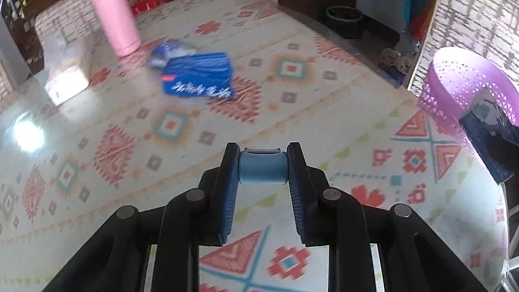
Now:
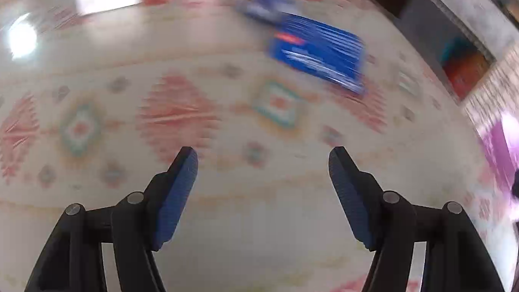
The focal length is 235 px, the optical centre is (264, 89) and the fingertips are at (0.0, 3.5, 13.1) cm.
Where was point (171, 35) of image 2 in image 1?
[109, 101]
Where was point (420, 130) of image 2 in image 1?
[302, 108]
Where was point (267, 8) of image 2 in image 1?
[162, 59]
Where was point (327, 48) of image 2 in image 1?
[198, 73]
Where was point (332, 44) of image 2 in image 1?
[202, 68]
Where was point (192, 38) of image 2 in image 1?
[121, 98]
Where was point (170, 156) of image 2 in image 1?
[110, 176]
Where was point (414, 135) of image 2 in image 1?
[294, 114]
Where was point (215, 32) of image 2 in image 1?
[136, 89]
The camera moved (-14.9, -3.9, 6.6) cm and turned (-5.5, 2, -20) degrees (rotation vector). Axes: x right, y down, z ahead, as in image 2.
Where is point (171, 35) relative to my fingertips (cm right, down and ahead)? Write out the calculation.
Same point in image 1: (109, 101)
Lens distortion: too large to triangulate
Estimated depth ≈ 25.0 cm
Right of the camera ≈ -10.7 cm
Down from the camera ≈ -6.2 cm
Offset = (right, down, depth) − fingertips = (-10.7, -6.2, 25.0) − (0.0, 3.5, 13.1) = (-10.7, -9.7, 11.9) cm
Would closing now pinch that exact spot? no
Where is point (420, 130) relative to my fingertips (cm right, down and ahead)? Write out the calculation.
Same point in image 1: (302, 108)
Lens distortion: too large to triangulate
Estimated depth ≈ 22.5 cm
Right of the camera ≈ 18.1 cm
Down from the camera ≈ 4.8 cm
Offset = (right, down, depth) − fingertips = (18.1, 4.8, 22.5) − (0.0, 3.5, 13.1) = (18.1, 1.3, 9.4) cm
Would closing now pinch that exact spot? no
